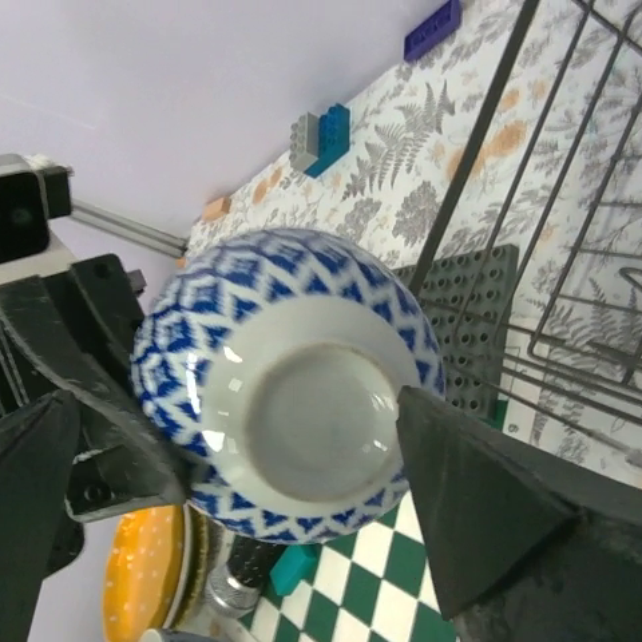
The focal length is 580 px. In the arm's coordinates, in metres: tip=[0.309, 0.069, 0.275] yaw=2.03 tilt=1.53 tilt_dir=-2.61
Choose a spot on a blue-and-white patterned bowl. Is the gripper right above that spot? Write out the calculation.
Blue-and-white patterned bowl: pixel (286, 337)
Spot straight below the gripper: (340, 428)
Gap right in the picture ≈ 0.005 m (measured in the arm's xy plane; from this camera angle, the point appears left of the landing spot)
Gap up in the picture ≈ 0.021 m
Picture right, in the arm's axes = (cos(yaw), sin(yaw)) = (cos(2.03), sin(2.03)) = (-0.443, 0.896)
Picture up, in the arm's axes = (-sin(yaw), cos(yaw)) = (-0.896, -0.443)
Move = gap right · picture right + gap up · picture up = 0.005 · (-0.443, 0.896) + 0.021 · (-0.896, -0.443) = (-0.021, -0.005) m
New position = tip + move = (0.309, 0.069) + (-0.021, -0.005) = (0.288, 0.064) m
Length of the move = √((-0.021)² + (-0.005)²) = 0.022 m
Lined up (within 0.02 m)? 0.022 ≥ 0.02, so no
